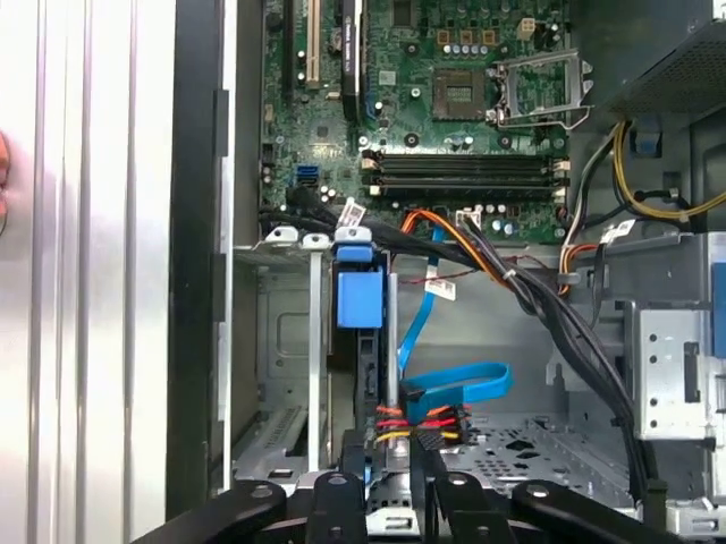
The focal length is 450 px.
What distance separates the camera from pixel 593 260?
0.308 meters

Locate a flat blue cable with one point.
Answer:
(459, 387)

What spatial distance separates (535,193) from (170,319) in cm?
27.1

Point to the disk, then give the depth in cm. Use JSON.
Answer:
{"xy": [360, 297], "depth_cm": 21.5}

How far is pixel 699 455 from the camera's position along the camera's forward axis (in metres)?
0.216

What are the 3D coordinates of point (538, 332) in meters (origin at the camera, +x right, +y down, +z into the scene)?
(0.147, 0.045, 0.372)

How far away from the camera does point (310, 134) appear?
0.359 metres

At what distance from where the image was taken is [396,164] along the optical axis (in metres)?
0.350

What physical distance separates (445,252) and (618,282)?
0.365 feet

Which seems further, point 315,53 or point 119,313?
point 119,313

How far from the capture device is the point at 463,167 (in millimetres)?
351

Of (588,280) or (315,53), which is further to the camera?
(315,53)

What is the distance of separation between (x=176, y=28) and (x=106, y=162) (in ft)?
0.725

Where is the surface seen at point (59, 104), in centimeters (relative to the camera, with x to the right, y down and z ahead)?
(-25.9, -14.9, 38.1)

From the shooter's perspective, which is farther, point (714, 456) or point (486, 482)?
point (486, 482)

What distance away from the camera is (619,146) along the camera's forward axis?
1.106ft

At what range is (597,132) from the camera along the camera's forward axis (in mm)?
367

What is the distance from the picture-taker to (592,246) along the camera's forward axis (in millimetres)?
325

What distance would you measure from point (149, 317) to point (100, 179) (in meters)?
0.125
